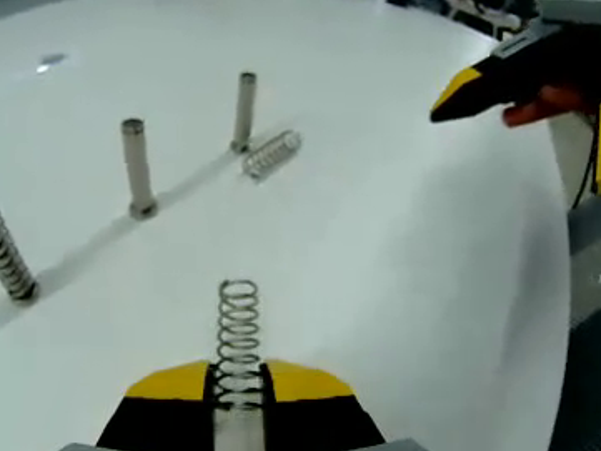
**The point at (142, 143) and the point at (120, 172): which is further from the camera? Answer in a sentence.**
Seen from the camera, of the point at (142, 143) and the point at (120, 172) the further one is the point at (120, 172).

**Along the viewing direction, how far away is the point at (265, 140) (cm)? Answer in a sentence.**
The z-distance from the camera to the point at (265, 140) is 26.3 centimeters.

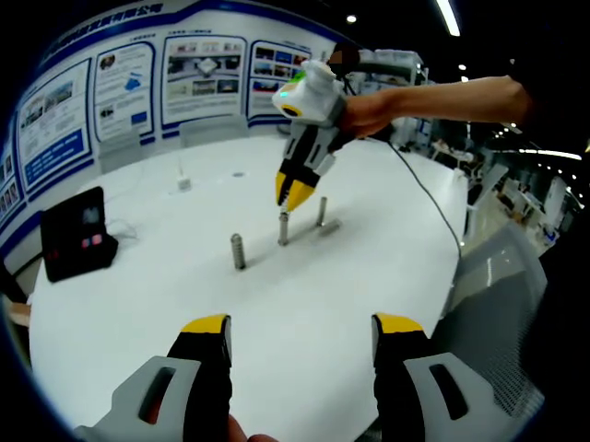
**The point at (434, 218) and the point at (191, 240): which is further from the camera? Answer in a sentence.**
Seen from the camera, of the point at (434, 218) and the point at (191, 240) the further one is the point at (434, 218).

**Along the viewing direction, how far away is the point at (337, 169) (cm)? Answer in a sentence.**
The z-distance from the camera to the point at (337, 169) is 66.8 centimeters.

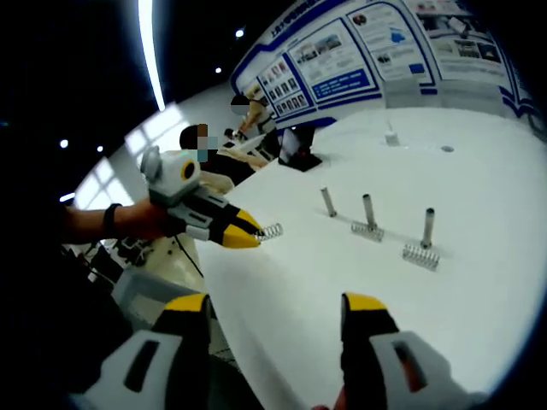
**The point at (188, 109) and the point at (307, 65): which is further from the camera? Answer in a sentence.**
Seen from the camera, of the point at (188, 109) and the point at (307, 65) the further one is the point at (188, 109).

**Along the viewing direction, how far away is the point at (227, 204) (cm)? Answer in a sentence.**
The z-distance from the camera to the point at (227, 204) is 25.6 centimeters.

